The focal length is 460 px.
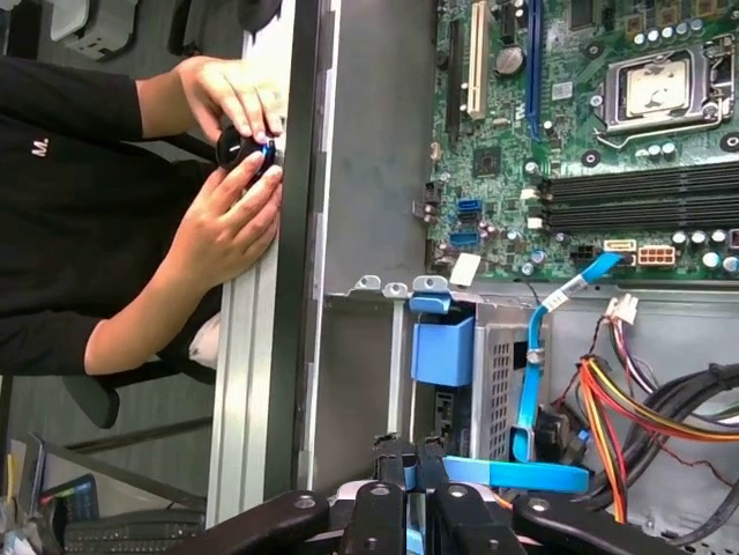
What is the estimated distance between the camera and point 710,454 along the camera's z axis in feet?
0.88

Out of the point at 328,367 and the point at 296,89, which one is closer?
the point at 296,89

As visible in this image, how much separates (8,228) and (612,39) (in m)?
0.74

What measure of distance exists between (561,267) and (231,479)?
0.42 metres

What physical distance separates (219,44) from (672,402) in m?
2.08

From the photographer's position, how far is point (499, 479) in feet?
0.53

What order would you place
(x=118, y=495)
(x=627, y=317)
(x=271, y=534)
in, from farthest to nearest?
(x=118, y=495) → (x=627, y=317) → (x=271, y=534)

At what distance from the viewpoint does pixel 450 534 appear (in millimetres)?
99

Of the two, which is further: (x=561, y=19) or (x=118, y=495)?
(x=118, y=495)

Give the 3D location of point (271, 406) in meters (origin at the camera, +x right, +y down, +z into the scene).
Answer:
(-0.051, 0.064, 0.239)

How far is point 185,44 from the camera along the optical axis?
2016 millimetres

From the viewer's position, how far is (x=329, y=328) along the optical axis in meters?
0.27

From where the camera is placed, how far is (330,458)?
0.27 m

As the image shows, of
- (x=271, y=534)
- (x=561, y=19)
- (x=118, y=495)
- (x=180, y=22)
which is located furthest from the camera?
(x=180, y=22)

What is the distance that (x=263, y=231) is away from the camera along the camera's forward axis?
487 mm

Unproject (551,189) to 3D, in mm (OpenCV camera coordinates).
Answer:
(126, -65, 316)

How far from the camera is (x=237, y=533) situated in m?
0.10

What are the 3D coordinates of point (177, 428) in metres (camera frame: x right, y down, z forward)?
(-0.593, 0.447, 1.400)

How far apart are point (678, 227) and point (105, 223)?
75.1 cm

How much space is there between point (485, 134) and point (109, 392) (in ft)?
2.95

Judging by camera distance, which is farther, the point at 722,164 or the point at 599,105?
the point at 599,105

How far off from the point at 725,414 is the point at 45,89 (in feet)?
2.70

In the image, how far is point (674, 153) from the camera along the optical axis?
11.05 inches
